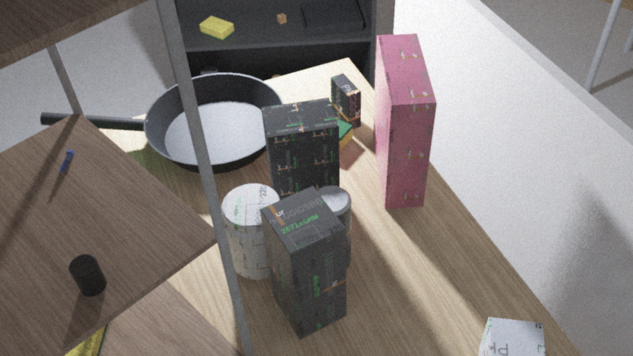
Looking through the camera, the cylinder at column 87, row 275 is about 51.9 cm away.
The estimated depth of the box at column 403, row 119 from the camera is 82.1 cm.
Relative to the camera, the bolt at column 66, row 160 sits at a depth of 65.3 cm.
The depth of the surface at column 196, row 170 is 100.5 cm.
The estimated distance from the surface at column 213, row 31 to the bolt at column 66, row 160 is 157.9 cm.
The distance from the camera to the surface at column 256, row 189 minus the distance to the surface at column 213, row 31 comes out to -132.3 cm.
